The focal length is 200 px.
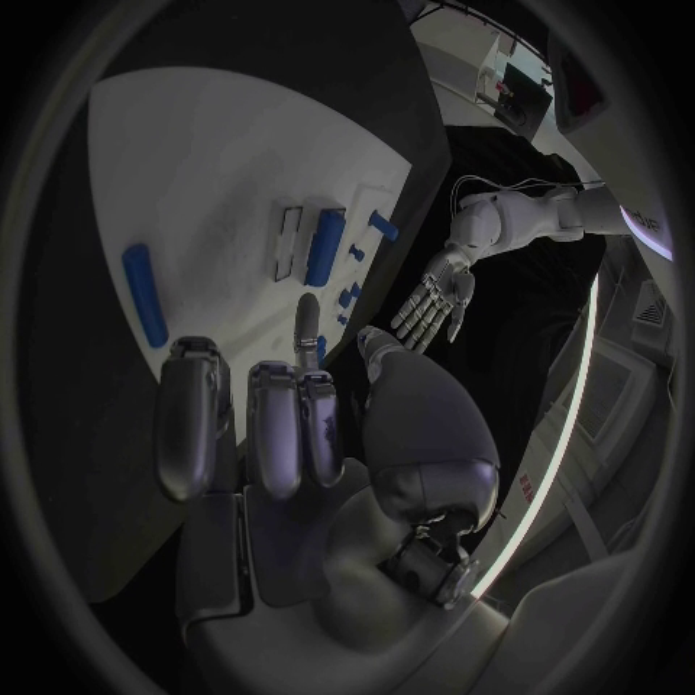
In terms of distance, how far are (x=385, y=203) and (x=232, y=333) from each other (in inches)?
10.56

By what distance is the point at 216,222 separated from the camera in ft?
0.311

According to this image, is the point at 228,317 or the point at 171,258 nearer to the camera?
the point at 171,258

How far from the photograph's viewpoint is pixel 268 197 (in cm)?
11.6

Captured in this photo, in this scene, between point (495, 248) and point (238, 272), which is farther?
point (495, 248)

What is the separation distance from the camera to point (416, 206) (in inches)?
17.47

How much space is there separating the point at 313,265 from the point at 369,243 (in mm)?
177

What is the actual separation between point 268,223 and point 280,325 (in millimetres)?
97

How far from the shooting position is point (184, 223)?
0.078 m

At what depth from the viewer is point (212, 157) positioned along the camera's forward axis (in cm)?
7.0

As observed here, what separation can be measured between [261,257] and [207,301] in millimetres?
51

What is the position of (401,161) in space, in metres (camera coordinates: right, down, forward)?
(0.091, -0.229, 0.239)

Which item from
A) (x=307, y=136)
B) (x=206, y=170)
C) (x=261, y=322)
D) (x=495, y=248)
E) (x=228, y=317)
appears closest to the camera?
(x=206, y=170)

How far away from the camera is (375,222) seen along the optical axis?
25.1cm

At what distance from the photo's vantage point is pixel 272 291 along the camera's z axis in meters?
0.185

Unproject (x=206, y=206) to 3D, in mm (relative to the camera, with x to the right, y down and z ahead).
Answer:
(-77, -64, 84)

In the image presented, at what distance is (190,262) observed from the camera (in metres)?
0.093

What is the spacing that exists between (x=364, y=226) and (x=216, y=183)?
0.213 meters

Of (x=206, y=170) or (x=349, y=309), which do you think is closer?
(x=206, y=170)

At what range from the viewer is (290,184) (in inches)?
4.89

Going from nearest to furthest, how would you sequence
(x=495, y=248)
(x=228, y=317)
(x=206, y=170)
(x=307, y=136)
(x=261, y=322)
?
(x=206, y=170) → (x=307, y=136) → (x=228, y=317) → (x=261, y=322) → (x=495, y=248)

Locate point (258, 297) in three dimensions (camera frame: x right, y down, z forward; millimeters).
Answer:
(-78, -38, 171)

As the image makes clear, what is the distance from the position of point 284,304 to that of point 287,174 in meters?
0.118
